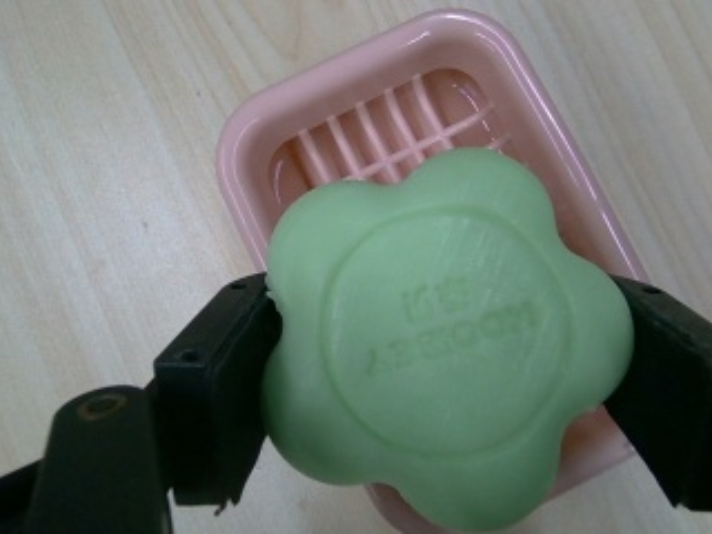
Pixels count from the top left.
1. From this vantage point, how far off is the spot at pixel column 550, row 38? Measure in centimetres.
15.3
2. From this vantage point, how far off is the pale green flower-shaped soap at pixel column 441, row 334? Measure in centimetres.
7.0
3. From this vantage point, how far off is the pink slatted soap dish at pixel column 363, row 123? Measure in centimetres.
13.1
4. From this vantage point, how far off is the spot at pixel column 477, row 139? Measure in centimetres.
13.0
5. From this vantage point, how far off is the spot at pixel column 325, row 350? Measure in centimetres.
7.2
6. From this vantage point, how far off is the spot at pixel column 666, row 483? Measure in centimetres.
7.1
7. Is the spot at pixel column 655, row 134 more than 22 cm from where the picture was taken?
No.
